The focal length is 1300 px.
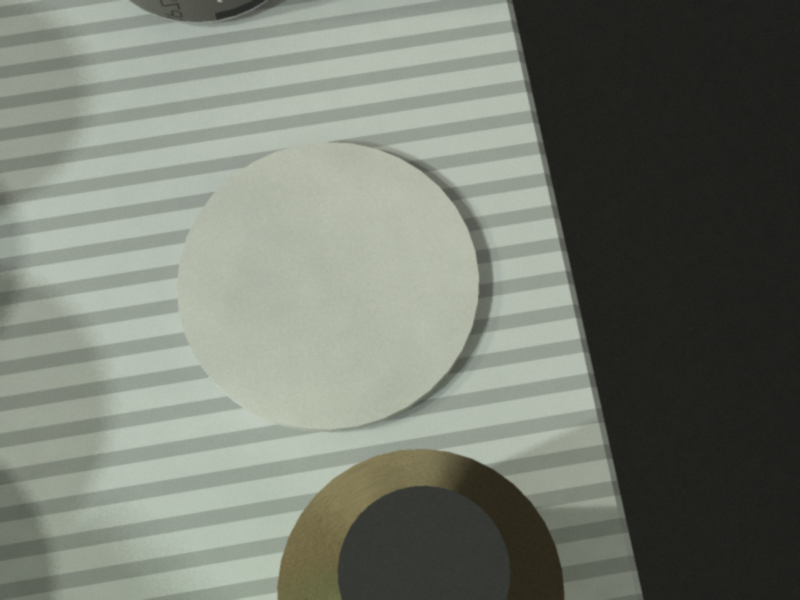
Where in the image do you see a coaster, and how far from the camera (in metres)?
[328, 287], 0.371 metres

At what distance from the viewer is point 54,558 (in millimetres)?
352

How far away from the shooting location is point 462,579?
0.23 meters

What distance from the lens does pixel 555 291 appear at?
14.76 inches

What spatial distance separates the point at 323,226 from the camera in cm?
37.7

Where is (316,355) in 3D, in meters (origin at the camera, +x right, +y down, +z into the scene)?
(-0.023, 0.016, 0.365)

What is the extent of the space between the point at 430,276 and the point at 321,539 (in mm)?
131

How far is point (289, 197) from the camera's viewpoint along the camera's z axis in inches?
14.93

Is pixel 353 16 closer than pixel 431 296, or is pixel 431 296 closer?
pixel 431 296

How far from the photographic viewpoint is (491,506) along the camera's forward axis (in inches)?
10.04

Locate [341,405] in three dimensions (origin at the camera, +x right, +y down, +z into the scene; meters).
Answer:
(-0.016, 0.029, 0.361)

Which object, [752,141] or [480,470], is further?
[752,141]

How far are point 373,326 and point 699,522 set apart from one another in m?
0.83

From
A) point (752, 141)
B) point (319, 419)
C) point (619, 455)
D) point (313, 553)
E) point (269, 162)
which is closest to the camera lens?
point (313, 553)

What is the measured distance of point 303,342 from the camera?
36.6 centimetres

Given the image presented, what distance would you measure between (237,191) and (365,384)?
0.07 metres

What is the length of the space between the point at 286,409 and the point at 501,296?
0.228 ft

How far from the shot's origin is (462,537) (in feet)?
0.75
